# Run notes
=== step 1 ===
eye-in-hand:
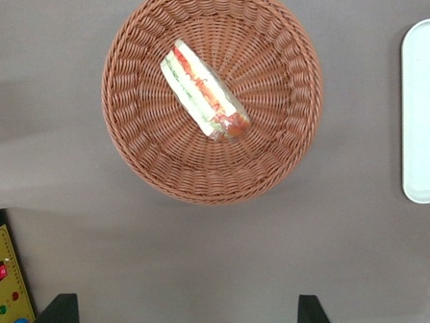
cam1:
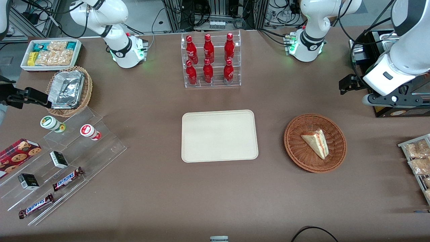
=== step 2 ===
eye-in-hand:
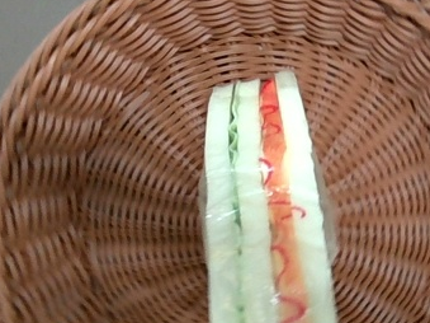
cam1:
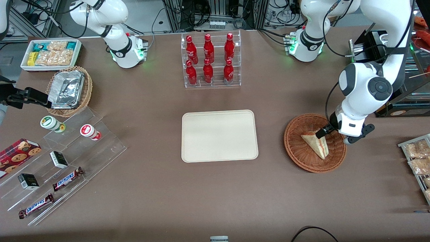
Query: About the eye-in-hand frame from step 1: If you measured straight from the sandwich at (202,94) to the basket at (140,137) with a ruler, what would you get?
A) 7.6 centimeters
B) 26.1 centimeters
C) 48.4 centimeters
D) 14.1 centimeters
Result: D)
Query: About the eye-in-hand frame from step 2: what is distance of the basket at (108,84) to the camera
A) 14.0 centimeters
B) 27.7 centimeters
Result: B)
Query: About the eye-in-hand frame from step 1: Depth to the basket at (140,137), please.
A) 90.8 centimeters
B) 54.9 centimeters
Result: B)
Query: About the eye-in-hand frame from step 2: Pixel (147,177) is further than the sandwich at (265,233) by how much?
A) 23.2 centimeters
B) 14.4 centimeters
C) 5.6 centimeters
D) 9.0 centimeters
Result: D)
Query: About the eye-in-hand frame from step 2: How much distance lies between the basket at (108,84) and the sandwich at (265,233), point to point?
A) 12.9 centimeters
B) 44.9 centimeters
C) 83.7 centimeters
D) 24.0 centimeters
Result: A)
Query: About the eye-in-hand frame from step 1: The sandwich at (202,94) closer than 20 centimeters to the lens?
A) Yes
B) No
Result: B)
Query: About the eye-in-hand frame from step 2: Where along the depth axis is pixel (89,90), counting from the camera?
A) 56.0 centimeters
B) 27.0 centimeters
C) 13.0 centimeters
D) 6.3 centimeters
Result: B)
